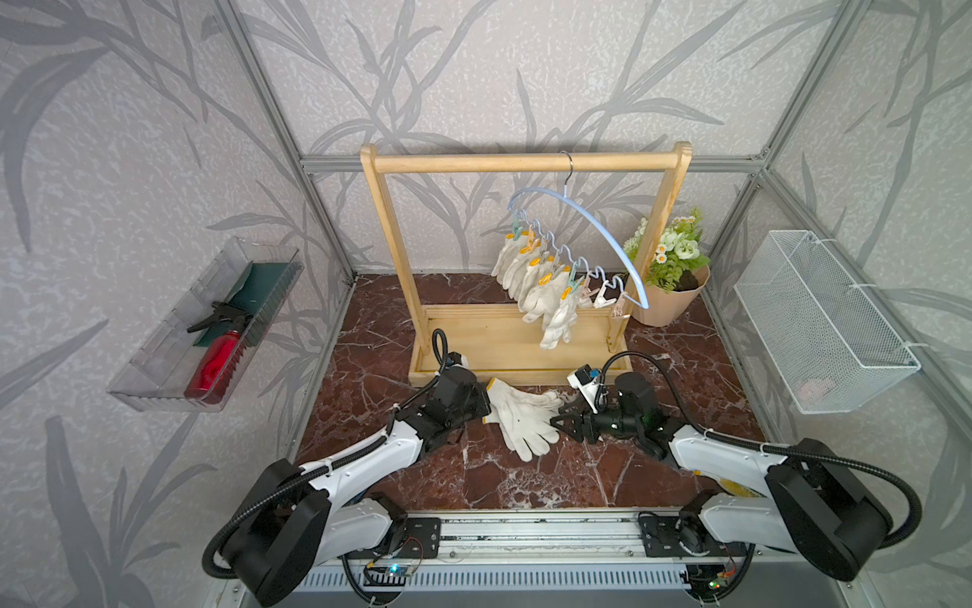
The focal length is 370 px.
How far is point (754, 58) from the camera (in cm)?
80.1
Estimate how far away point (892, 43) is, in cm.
66.4
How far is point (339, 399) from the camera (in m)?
0.949
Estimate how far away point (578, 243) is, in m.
1.197
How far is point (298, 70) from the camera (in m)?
0.809
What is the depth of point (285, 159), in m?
0.921
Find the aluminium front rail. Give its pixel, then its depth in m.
(492, 561), 0.730 m
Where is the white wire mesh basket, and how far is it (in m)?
(836, 354), 0.629 m
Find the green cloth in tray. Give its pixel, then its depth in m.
(253, 295), 0.738 m
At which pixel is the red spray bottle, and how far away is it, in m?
(210, 379), 0.571 m
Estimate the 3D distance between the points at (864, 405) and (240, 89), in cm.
137.7
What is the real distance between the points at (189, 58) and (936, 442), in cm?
141.5
